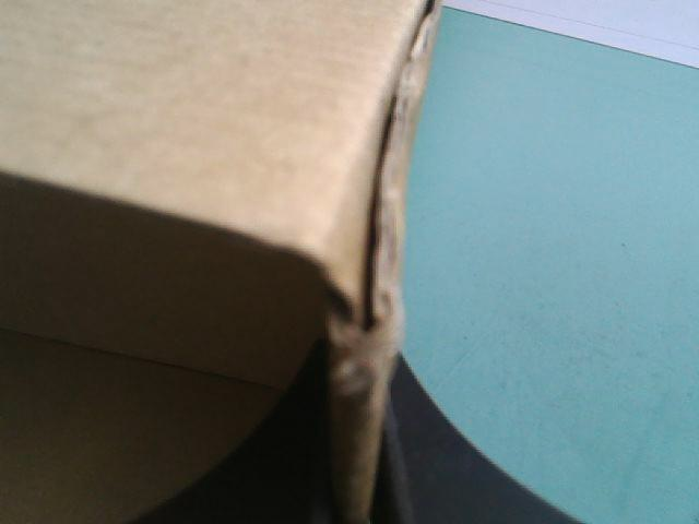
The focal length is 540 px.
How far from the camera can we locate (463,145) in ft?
1.171

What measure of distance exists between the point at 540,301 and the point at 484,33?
25.9cm

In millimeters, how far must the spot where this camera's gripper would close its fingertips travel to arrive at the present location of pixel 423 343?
147

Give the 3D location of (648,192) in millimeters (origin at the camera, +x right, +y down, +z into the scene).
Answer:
(189, -28, 343)

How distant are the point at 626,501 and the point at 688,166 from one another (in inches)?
9.24

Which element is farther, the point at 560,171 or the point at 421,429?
the point at 560,171

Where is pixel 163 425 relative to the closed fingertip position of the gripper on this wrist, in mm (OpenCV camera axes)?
(-74, 42, 91)

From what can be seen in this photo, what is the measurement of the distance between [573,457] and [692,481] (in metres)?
0.052

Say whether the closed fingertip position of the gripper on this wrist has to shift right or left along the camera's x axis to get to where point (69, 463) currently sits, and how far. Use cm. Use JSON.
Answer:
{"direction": "left", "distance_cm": 10.7}

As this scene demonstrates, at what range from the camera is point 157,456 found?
20.9cm

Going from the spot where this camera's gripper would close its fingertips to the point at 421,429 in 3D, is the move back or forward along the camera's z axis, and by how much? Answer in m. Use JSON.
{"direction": "back", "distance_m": 0.040}

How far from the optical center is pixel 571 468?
233 millimetres

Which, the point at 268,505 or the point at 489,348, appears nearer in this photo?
the point at 268,505

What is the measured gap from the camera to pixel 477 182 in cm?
33.6

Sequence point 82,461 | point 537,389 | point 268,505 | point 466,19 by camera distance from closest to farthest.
point 268,505, point 82,461, point 537,389, point 466,19

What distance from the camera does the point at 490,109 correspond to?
1.258ft

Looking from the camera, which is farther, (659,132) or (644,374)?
(659,132)

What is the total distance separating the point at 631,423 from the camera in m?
0.248

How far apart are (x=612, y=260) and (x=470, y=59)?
0.197 metres

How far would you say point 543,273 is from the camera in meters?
0.296

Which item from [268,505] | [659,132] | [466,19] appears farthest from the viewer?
[466,19]

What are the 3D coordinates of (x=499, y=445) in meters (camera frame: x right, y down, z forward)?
(0.066, 0.091, 0.236)

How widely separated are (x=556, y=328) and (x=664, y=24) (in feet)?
1.139

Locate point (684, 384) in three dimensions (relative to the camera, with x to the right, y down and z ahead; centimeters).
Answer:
(16.2, 7.2, 26.2)

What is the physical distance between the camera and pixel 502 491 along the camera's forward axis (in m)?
0.067

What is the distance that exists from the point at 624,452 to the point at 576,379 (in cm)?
3.6

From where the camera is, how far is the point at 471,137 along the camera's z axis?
0.363m
